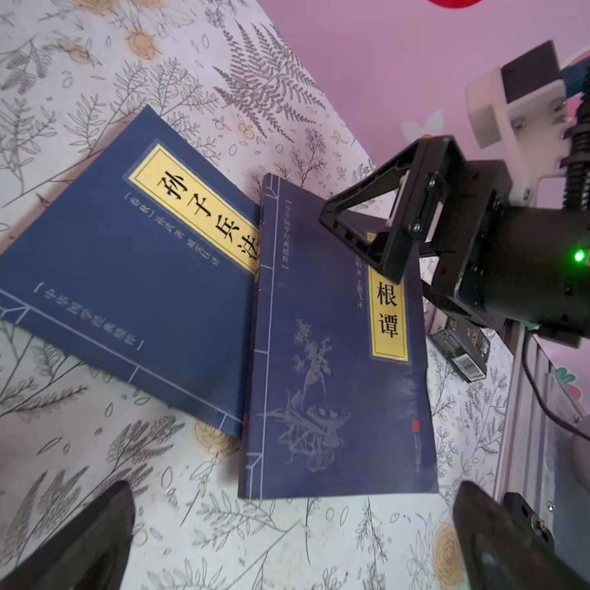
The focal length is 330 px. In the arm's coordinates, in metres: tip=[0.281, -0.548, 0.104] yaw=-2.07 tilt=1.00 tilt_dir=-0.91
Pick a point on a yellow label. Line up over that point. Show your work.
Yellow label: pixel (167, 181)
Going straight down, the gripper lands at: (198, 489)
Offset right in the image ≈ -0.040 m
Offset up in the image ≈ 0.148 m
Image right, in the arm's axes = (cos(yaw), sin(yaw)) = (cos(-2.07), sin(-2.07)) = (-0.479, -0.878)
Image up, in the arm's axes = (-sin(yaw), cos(yaw)) = (0.878, -0.479)
Move = offset right · image right + offset up · image up = -0.040 · (-0.479, -0.878) + 0.148 · (0.878, -0.479) = (0.149, -0.036) m
Goal = tip + move = (0.281, -0.548) + (0.149, -0.036) = (0.430, -0.584) m
Distance to move = √(0.149² + (-0.036)²) = 0.153 m
Lined up to begin with (within 0.02 m)? 0.153 ≥ 0.02, so no
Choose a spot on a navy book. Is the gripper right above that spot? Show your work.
Navy book: pixel (124, 277)
Going straight down, the gripper lands at: (198, 489)
Offset right in the image ≈ -0.050 m
Offset up in the image ≈ 0.089 m
Image right, in the arm's axes = (cos(yaw), sin(yaw)) = (cos(-2.07), sin(-2.07)) = (-0.479, -0.878)
Image up, in the arm's axes = (-sin(yaw), cos(yaw)) = (0.878, -0.479)
Move = offset right · image right + offset up · image up = -0.050 · (-0.479, -0.878) + 0.089 · (0.878, -0.479) = (0.102, 0.001) m
Goal = tip + move = (0.281, -0.548) + (0.102, 0.001) = (0.383, -0.547) m
Distance to move = √(0.102² + 0.001²) = 0.102 m
Lined up (within 0.02 m)? 0.102 ≥ 0.02, so no
